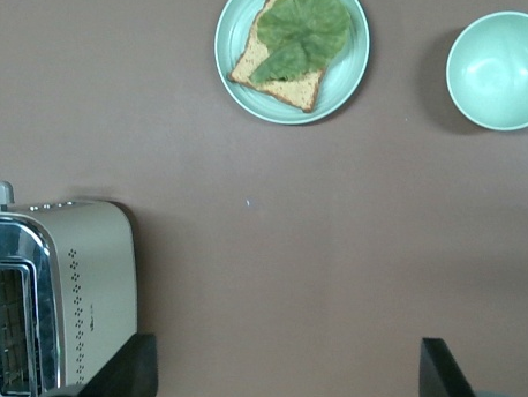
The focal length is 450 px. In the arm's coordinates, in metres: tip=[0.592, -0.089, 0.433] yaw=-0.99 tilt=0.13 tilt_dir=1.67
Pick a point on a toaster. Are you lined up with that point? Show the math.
Toaster: pixel (51, 266)
Going straight down, the gripper lands at: (346, 229)
Offset right in the picture ≈ -0.297 m
Offset up in the picture ≈ -0.017 m
Picture right, in the arm's axes = (cos(yaw), sin(yaw)) = (cos(-0.99), sin(-0.99)) = (0.549, -0.836)
Picture up, in the arm's axes = (-sin(yaw), cos(yaw)) = (0.836, 0.549)
Move = offset right × picture right + offset up × picture up = -0.297 × (0.549, -0.836) + (-0.017) × (0.836, 0.549) = (-0.177, 0.239) m
Target = tip + move = (0.592, -0.089) + (-0.177, 0.239) = (0.415, 0.150) m
Length of the move = √((-0.177)² + 0.239²) = 0.297 m
Lined up (within 0.02 m)? 0.297 ≥ 0.02, so no
